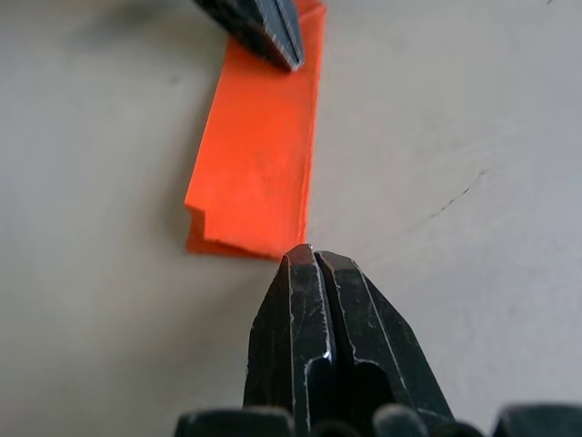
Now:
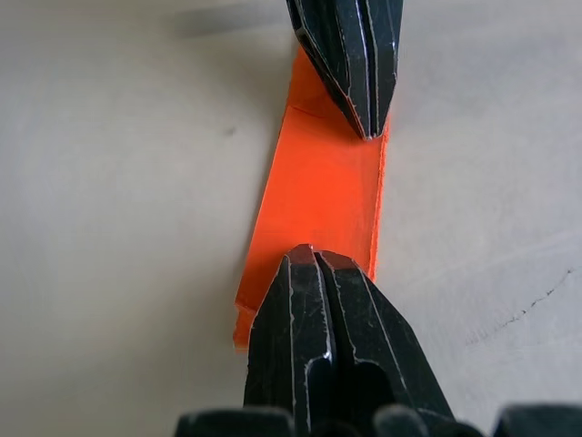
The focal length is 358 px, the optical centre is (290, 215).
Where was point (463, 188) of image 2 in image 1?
[386, 121]
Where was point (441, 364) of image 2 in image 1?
[369, 263]
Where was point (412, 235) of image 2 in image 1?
[342, 162]
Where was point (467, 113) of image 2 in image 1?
[390, 59]
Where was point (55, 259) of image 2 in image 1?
[30, 204]
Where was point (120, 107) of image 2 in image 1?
[79, 75]
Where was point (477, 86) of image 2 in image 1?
[398, 36]
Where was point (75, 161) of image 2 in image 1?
[43, 123]
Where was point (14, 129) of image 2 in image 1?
out of view
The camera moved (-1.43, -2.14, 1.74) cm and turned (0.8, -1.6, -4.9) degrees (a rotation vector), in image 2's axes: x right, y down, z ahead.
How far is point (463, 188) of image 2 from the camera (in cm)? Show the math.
Match in image 1: (386, 121)
Lens distortion: small
Without the rotation = (386, 121) rotated by (-0.8, 1.6, 4.9) degrees = (404, 135)
Shift in x = 404 − 463 = -59 px
Pixels from centre = 404 − 290 = 114 px
Depth = (focal length × move right − pixels from centre × move ahead) / shift = (358 × (-1.43) − 114 × 1.74) / (-59) = (-511.94 − 198.36) / (-59) = -710.3 / (-59) = 12.0 cm
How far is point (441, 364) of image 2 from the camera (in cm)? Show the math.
Match in image 1: (369, 263)
Lens distortion: small
Without the rotation = (369, 263) rotated by (-0.8, 1.6, 4.9) degrees = (375, 275)
Shift in y = 275 − 364 = -89 px
Pixels from centre = 275 − 215 = 60 px
Depth = (focal length × move down − pixels from centre × move ahead) / shift = (358 × (-2.14) − 60 × 1.74) / (-89) = (-766.12 − 104.4) / (-89) = -870.52 / (-89) = 9.8 cm
